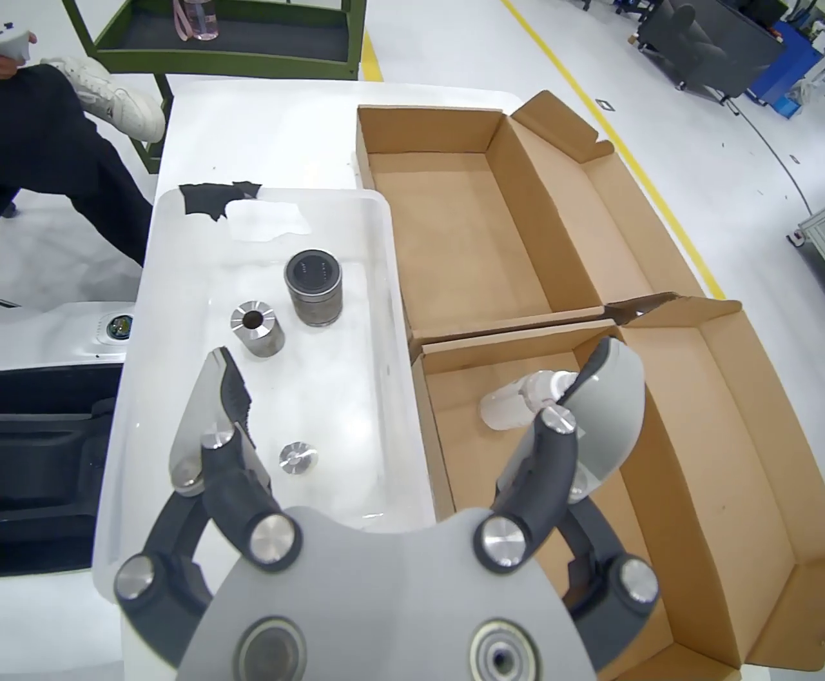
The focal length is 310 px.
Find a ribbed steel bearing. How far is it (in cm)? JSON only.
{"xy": [314, 286], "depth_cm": 27.4}
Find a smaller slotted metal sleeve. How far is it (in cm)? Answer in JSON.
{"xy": [258, 329], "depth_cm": 26.9}
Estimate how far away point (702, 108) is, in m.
2.072
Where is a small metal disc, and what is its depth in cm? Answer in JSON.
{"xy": [298, 456], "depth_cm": 23.5}
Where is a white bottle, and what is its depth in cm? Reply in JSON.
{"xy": [512, 403], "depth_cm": 25.6}
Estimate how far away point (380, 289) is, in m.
0.306
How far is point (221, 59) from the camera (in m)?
0.703
